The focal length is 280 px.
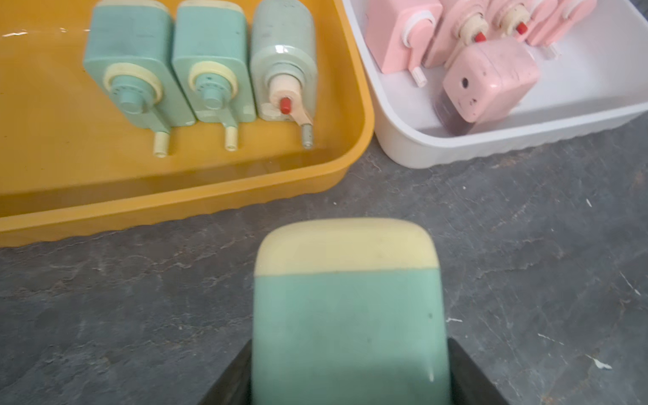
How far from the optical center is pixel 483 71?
0.234m

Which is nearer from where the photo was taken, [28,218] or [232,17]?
[28,218]

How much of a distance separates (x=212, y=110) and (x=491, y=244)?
0.287 m

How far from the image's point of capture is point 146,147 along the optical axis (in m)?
0.280

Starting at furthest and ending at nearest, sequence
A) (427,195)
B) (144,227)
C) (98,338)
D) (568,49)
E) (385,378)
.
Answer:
(568,49) → (427,195) → (144,227) → (98,338) → (385,378)

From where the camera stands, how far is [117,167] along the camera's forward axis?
0.272 meters

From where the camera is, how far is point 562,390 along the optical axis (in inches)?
8.83

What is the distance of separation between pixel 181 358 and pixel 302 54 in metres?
0.233

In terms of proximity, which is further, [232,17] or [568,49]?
[568,49]

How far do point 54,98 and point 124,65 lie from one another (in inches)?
5.44

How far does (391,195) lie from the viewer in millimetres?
278

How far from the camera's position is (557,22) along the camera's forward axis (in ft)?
1.065

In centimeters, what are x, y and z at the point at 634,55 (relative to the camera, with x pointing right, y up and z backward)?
(37.3, 16.6, -29.9)

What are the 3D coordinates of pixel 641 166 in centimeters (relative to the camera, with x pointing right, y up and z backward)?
(38.4, 4.0, -30.5)

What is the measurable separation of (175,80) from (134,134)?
0.085 meters

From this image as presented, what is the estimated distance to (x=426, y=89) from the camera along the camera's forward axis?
32.2 centimetres

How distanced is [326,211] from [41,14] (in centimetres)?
33.6

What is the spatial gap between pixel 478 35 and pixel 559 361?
0.966 feet

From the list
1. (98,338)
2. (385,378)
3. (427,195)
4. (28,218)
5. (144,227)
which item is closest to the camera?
(385,378)

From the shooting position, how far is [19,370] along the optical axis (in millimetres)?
221

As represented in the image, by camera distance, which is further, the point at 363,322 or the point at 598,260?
the point at 598,260

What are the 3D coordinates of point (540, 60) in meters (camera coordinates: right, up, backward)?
(0.294, 0.180, -0.350)

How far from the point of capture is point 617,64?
316mm
